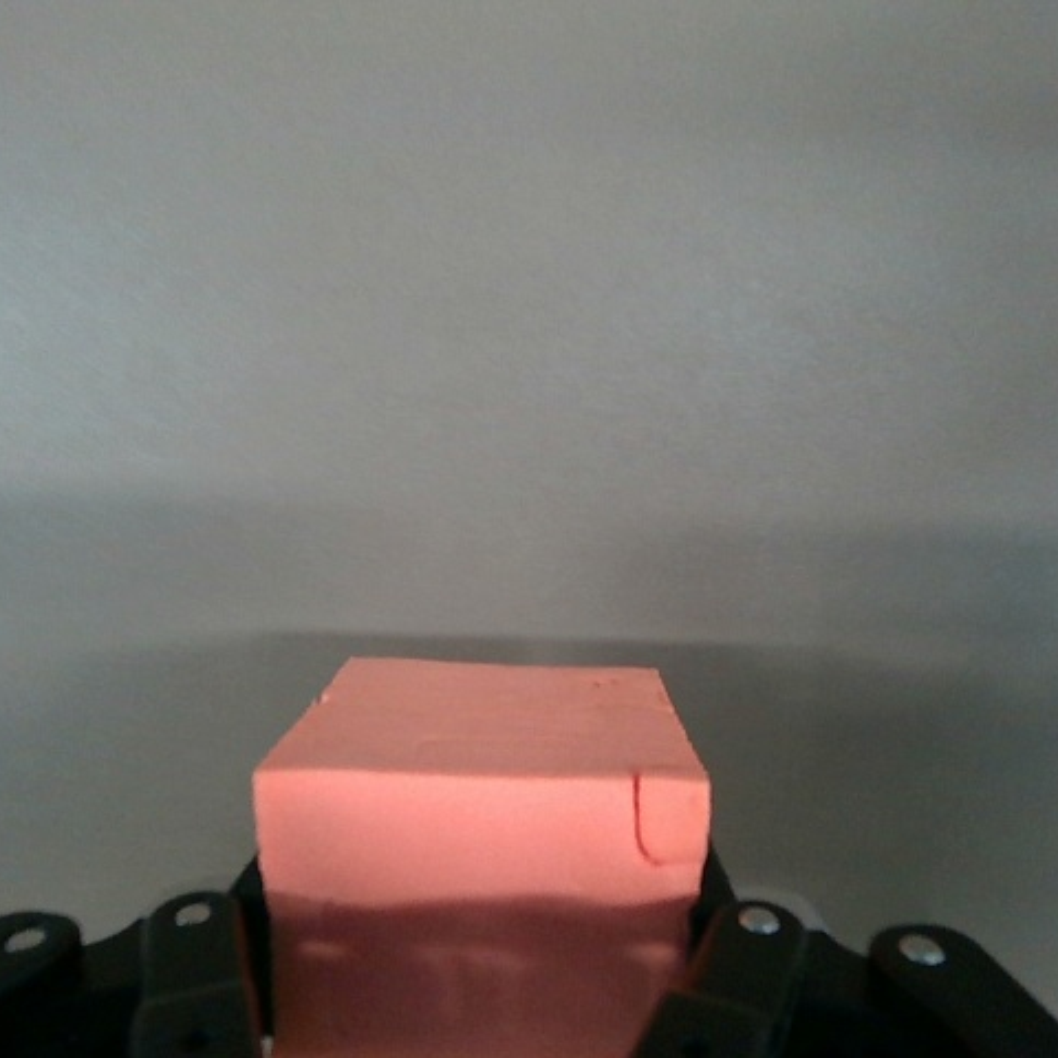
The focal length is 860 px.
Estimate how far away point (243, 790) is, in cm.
24.0
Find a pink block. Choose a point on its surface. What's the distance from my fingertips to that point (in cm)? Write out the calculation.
Where the fingertips would meet: at (497, 861), depth: about 16.4 cm
Pink block: at (483, 832), depth: about 11.3 cm
Ahead = object depth - fingertip depth = 11.3 - 16.4 = -5.1 cm
Right of the fingertips: about 0.1 cm
Down from the fingertips: about -2.3 cm
Distance = sqrt(ahead^2 + right^2 + down^2) = sqrt((-5.1)^2 + 0.1^2 + (-2.3)^2) = 5.6 cm
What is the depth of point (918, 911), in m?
0.262
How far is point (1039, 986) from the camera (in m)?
0.268
